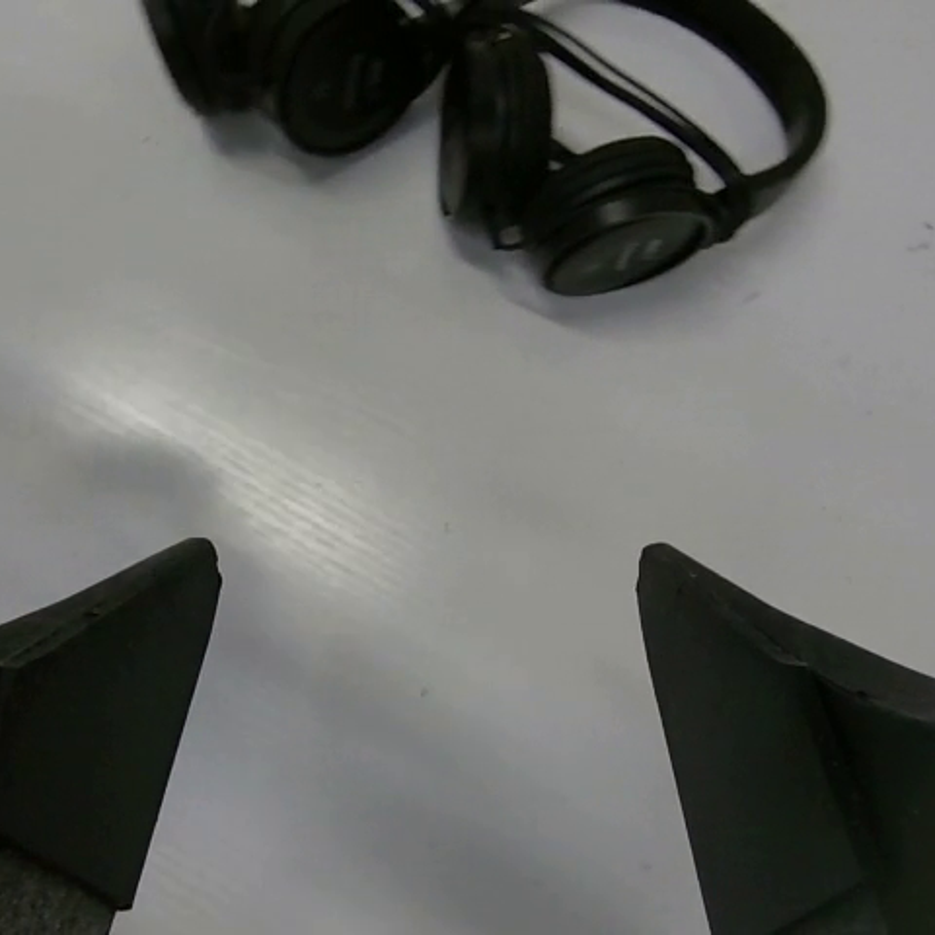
From the fingertips, the distance to the headphones at 602,219 comes to six inches.
